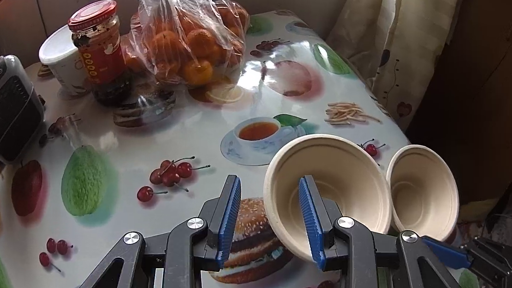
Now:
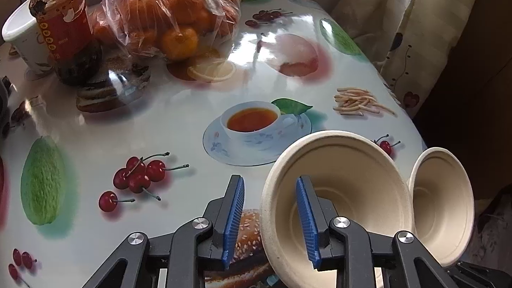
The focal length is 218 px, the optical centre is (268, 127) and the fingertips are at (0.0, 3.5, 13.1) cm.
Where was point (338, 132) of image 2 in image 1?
[323, 135]
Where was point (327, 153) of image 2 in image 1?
[314, 151]
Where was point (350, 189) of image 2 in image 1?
[337, 181]
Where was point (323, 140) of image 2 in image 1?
[310, 141]
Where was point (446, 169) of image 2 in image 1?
[428, 164]
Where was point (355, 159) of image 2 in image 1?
[339, 156]
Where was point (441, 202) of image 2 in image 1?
[428, 194]
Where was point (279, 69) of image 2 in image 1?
[279, 91]
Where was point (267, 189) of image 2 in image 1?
[266, 183]
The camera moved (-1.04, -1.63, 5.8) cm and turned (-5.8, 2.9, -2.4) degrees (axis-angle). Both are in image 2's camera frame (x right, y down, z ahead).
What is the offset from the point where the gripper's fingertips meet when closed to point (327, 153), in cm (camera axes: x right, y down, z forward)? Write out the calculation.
Same point in image 1: (314, 151)
Lens distortion: small
Corrected for the turn = (314, 151) rotated by (5.8, -2.9, 2.4) degrees = (302, 130)
Disparity in x = 302 - 327 = -25 px
Pixels from centre = 302 - 268 = 34 px
Depth = (focal length · move right - pixels from centre · move ahead) / disparity = (218 · (-1.04) - 34 · 5.8) / (-25) = (-226.72 - 197.2) / (-25) = -423.92 / (-25) = 17.0 cm
Right of the camera = (x - centre x) · depth / focal length = (327 - 268) · 17.0 / 218 = 4.6 cm
Down from the camera = (y - centre y) · depth / focal length = (153 - 127) · 17.0 / 218 = 2.0 cm
From the fingertips = (right, down, depth) - fingertips = (4.6, 2.0, 17.0) - (0.0, 3.5, 13.1) = (4.6, -1.5, 3.9) cm
If I closed now, would that point be between the fingertips? no
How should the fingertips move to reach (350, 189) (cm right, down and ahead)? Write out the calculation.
Same point in image 1: (337, 181)
Lens distortion: small
Corrected for the turn = (337, 181) rotated by (5.8, -2.9, 2.4) degrees = (322, 160)
Disparity in y = 160 - 189 = -29 px
Pixels from centre = 160 - 127 = 33 px
Depth = (focal length · move down - pixels from centre · move ahead) / disparity = (218 · (-1.63) - 33 · 5.8) / (-29) = (-355.34 - 191.4) / (-29) = -546.74 / (-29) = 18.9 cm
Right of the camera ≈ 7.7 cm
Down from the camera ≈ 5.8 cm
From the fingertips = (right, down, depth) - fingertips = (7.7, 5.8, 18.9) - (0.0, 3.5, 13.1) = (7.7, 2.3, 5.8) cm
If I closed now, would that point be between the fingertips? no
